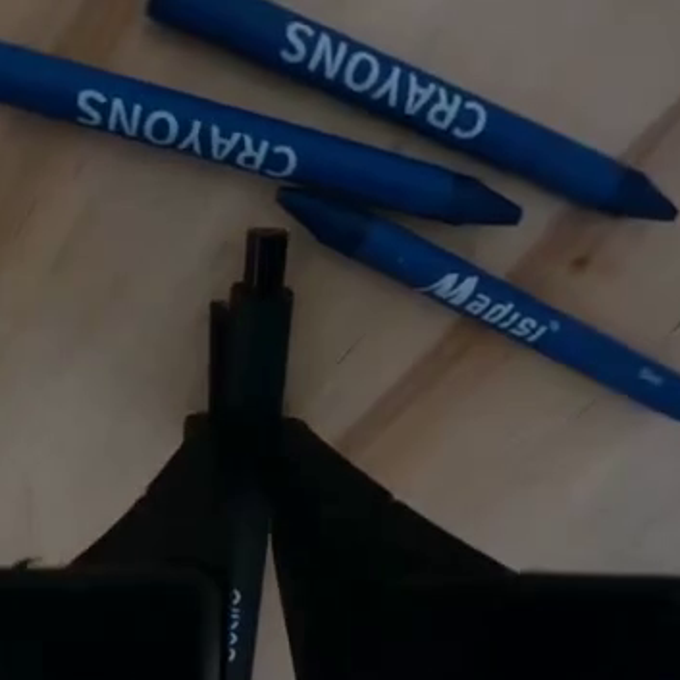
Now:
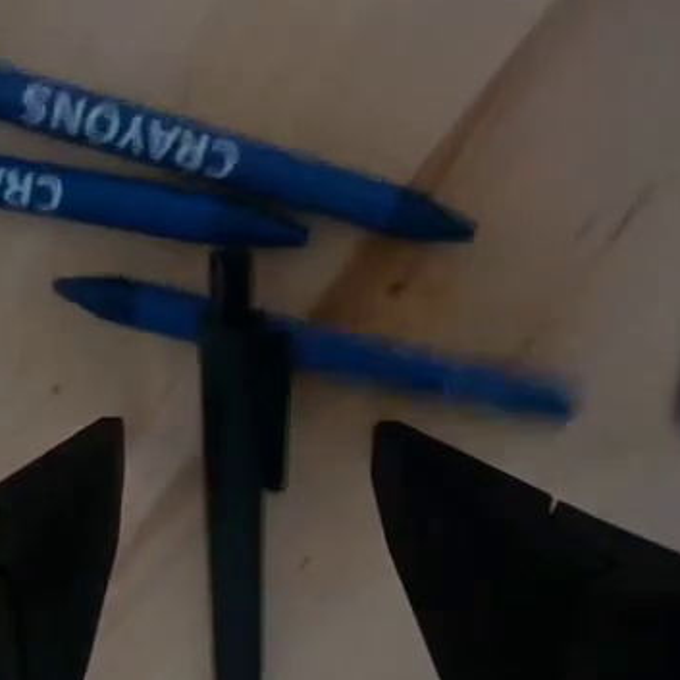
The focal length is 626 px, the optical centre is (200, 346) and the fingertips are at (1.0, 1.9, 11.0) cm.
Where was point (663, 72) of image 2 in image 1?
out of view
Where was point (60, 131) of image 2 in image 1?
[316, 75]
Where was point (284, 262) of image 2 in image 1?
[484, 238]
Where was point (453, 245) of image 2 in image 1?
[650, 223]
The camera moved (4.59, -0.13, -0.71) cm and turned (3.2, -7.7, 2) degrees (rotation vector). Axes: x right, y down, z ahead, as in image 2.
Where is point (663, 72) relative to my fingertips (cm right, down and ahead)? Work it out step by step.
Same point in image 1: out of view, so can't triangulate
Estimated depth ≈ 9.1 cm
Right of the camera = (x − centre x) × depth ÷ focal length = (663 − 200) × 9.1 ÷ 626 = 6.7 cm
Down from the camera = (y − centre y) × depth ÷ focal length = (72 − 346) × 9.1 ÷ 626 = -4.0 cm
Offset = (right, down, depth) − fingertips = (6.7, -4.0, 9.1) − (1.0, 1.9, 11.0) = (5.7, -5.9, -1.9) cm
Between the fingers? no
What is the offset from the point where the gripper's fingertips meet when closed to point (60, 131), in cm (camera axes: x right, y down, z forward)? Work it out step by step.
Same point in image 1: (316, 75)
Lens distortion: small
Corrected for the turn = (316, 75) rotated by (-3.2, 7.7, -2) degrees = (393, 102)
Disparity in x = 393 − 60 = 333 px
Pixels from centre = 393 − 200 = 193 px
Depth = (focal length × move right − pixels from centre × move ahead) ÷ disparity = (626 × 4.59 − 193 × (-0.71)) ÷ 333 = (2873.34 − (-137.03)) ÷ 333 = 3010.37 ÷ 333 = 9.0 cm
Right of the camera = (x − centre x) × depth ÷ focal length = (60 − 200) × 9.0 ÷ 626 = -2.0 cm
Down from the camera = (y − centre y) × depth ÷ focal length = (131 − 346) × 9.0 ÷ 626 = -3.1 cm
Offset = (right, down, depth) − fingertips = (-2.0, -3.1, 9.0) − (1.0, 1.9, 11.0) = (-3.0, -5.0, -2.0) cm
Between the fingers? no
